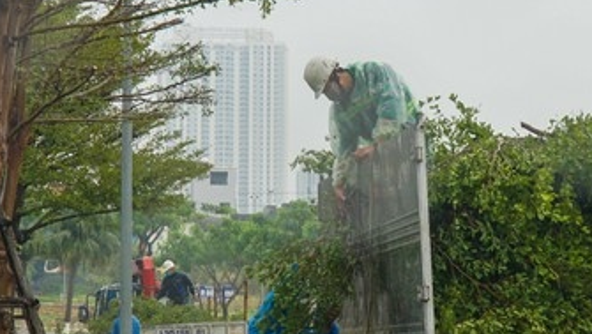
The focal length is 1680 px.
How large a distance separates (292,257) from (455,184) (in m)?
1.32

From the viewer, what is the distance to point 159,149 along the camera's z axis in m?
32.8

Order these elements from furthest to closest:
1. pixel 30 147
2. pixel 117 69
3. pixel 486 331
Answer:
pixel 30 147 > pixel 117 69 > pixel 486 331

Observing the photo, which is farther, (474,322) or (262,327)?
(262,327)

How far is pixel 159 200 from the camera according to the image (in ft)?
102

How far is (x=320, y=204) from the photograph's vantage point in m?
9.67

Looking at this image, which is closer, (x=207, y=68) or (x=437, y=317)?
(x=437, y=317)

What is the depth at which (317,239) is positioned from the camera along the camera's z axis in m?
8.96

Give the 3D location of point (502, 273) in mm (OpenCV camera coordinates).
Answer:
(970, 498, 7904)

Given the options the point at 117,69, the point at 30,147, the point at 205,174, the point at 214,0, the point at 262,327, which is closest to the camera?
the point at 262,327

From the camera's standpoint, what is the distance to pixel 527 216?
309 inches

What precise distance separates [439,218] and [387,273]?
22.3 inches

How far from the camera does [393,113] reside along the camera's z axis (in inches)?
362

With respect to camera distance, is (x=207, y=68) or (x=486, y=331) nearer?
(x=486, y=331)

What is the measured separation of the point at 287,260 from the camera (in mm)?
8842

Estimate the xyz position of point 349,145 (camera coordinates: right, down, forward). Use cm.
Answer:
(30, -12, 949)

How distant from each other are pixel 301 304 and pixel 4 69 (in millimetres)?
6729

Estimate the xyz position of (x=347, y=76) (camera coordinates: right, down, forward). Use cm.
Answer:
(29, -50, 946)

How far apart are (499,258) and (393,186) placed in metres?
0.64

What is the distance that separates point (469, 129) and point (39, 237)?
205 ft

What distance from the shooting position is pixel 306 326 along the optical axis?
29.5ft

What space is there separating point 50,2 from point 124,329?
476 cm

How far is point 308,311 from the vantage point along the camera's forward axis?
8.94 meters
